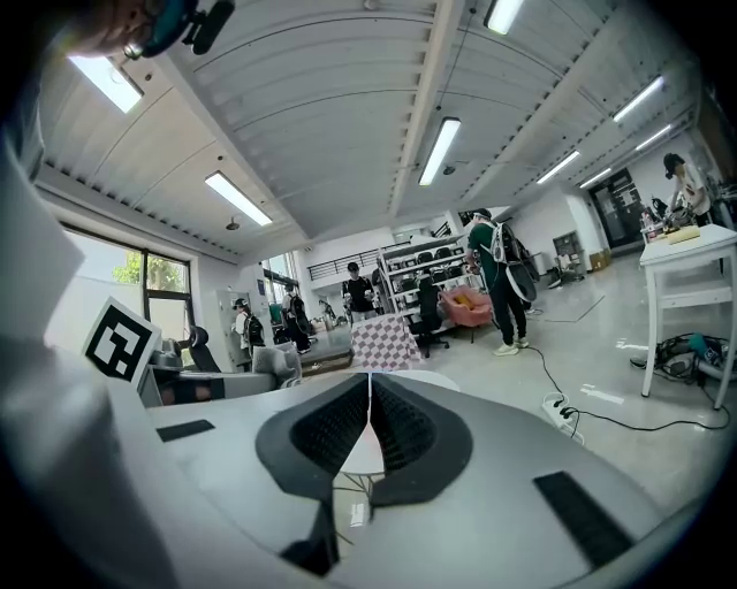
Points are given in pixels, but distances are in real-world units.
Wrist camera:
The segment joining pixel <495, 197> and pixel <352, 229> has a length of 375 centimeters.
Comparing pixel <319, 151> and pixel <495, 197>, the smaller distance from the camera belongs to pixel <319, 151>.
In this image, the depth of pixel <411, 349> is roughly 188 centimeters.
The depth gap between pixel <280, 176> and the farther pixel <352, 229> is 165 centimeters.
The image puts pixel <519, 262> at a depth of 143 centimeters.
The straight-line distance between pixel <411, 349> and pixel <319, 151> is 255 centimeters.
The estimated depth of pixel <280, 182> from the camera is 199 centimeters.
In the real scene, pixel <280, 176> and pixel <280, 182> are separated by 11 centimeters, point to point.
